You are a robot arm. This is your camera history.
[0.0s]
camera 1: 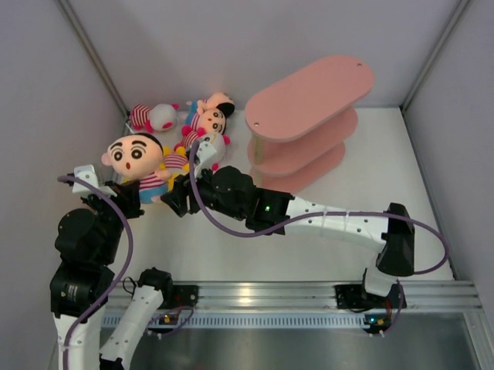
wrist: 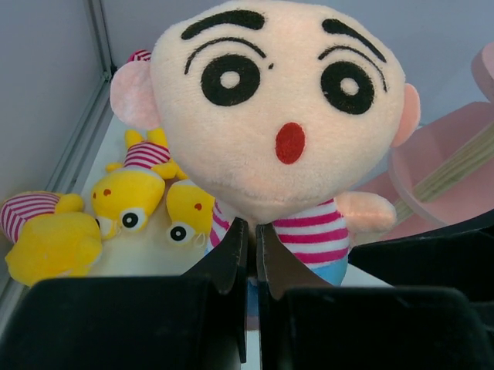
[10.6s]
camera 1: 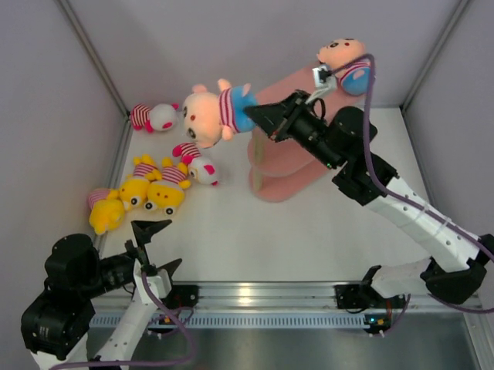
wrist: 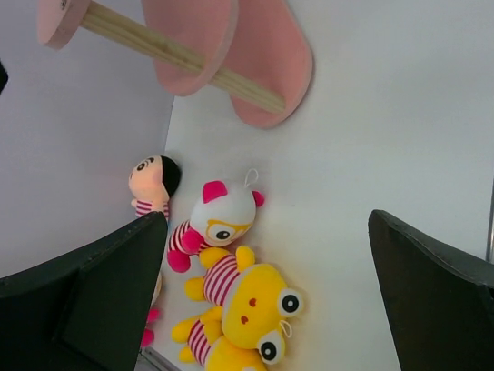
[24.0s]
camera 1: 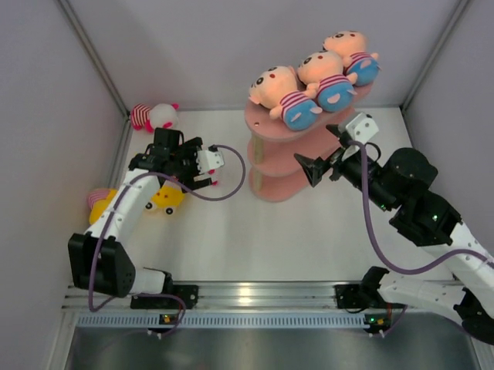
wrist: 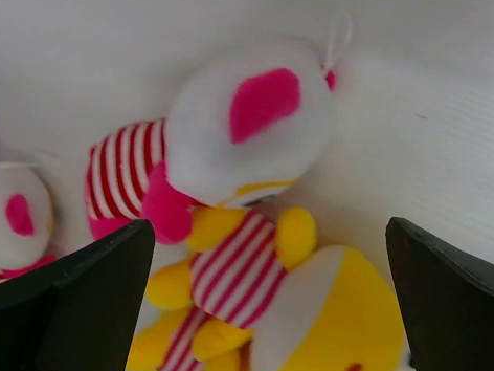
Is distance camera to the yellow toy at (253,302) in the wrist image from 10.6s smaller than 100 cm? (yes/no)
yes
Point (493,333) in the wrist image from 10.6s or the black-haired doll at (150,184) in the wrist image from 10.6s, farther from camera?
Farther: the black-haired doll at (150,184) in the wrist image from 10.6s
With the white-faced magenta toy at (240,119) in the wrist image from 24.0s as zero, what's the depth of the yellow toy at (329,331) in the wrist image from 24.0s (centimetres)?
Around 6.5 cm deeper.
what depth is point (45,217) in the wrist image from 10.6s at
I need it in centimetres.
I'd say 74.3 cm.
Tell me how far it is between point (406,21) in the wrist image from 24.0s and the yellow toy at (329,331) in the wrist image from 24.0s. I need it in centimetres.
Close to 19.5 cm.
